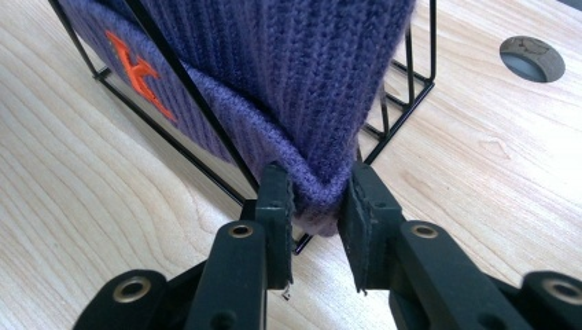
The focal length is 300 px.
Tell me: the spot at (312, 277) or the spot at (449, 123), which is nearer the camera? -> The spot at (312, 277)
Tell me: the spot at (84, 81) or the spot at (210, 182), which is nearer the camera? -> The spot at (210, 182)
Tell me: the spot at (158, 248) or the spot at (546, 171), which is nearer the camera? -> The spot at (158, 248)
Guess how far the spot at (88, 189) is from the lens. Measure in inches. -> Around 7.1 inches
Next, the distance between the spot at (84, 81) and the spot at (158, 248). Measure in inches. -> Around 5.5 inches
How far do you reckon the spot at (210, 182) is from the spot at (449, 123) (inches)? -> Around 6.6 inches
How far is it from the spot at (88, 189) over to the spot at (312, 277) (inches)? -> Around 5.7 inches
